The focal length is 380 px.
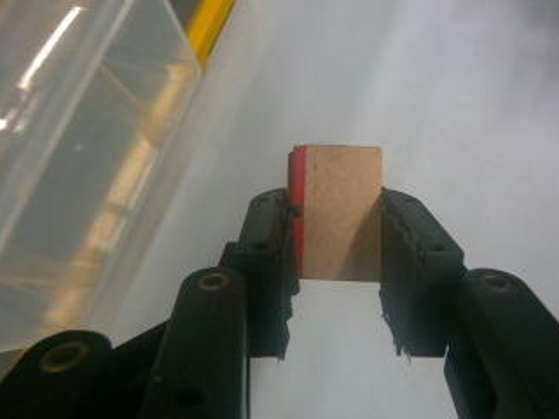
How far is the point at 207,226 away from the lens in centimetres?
26.6

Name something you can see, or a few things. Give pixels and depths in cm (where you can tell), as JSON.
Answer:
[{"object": "small block", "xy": [338, 212], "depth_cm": 8.6}, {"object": "clear drawer", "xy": [39, 175]}]

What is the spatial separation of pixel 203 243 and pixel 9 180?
12.1 centimetres

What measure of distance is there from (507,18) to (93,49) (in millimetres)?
282

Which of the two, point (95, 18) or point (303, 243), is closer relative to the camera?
point (303, 243)

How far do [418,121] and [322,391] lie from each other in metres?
0.192

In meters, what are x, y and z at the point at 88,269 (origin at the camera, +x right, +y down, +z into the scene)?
(-0.123, 0.039, 0.249)

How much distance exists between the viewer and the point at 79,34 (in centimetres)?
17.5

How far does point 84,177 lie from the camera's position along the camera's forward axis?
0.230 metres

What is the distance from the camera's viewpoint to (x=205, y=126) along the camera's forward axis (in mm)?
284

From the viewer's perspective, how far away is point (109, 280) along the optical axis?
0.876 ft

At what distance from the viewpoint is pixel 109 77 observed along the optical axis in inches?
8.57

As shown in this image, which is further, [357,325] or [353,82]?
[353,82]

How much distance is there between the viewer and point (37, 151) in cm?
17.7

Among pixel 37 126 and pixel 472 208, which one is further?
pixel 472 208

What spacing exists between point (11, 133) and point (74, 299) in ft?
0.404

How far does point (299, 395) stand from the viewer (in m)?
0.233

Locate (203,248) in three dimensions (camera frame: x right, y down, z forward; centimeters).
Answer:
(-5.2, 2.7, 26.3)
